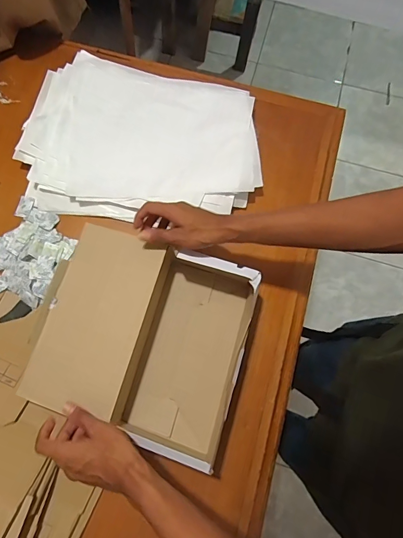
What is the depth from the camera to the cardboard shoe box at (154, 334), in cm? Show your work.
Edges: (52, 302), (237, 375)
Actual size across the line of sight ≈ 32.2 cm
Apparent size = √((237 - 52)² + (375 - 302)²) = 199 px
Focal length ≈ 370 px
Distance from the camera = focal length · actual size / apparent size = 370 · 32.2 / 199 = 59.9 cm
